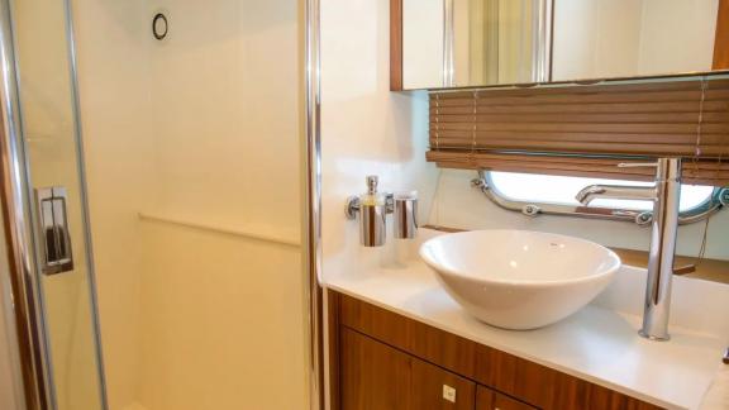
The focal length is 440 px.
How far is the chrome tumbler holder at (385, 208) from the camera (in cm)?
137.4
